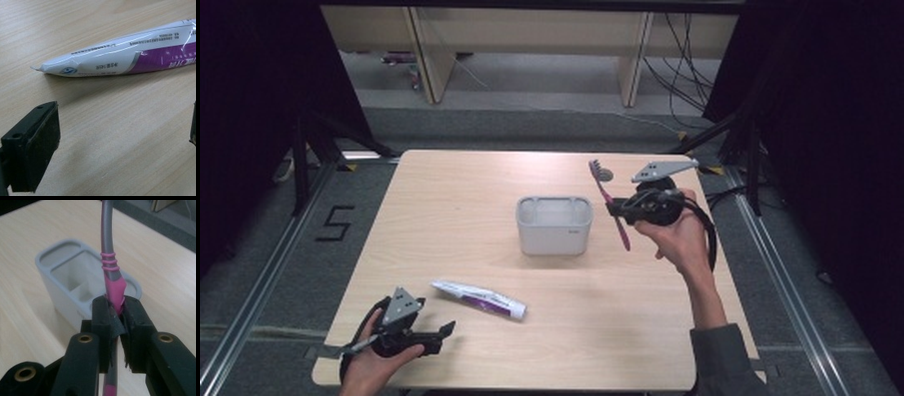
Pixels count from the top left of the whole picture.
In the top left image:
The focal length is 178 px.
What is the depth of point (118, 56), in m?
0.133
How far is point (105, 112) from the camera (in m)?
0.136
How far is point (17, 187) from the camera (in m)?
0.067
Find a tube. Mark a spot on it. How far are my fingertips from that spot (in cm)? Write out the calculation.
Where the fingertips would meet: at (127, 109), depth ≈ 11.4 cm
Tube: at (155, 53), depth ≈ 14.2 cm
Ahead = object depth - fingertip depth = 14.2 - 11.4 = 2.8 cm
Right of the fingertips ≈ 2.5 cm
Down from the fingertips ≈ -4.3 cm
Distance = sqrt(ahead^2 + right^2 + down^2) = sqrt(2.8^2 + 2.5^2 + (-4.3)^2) = 5.7 cm
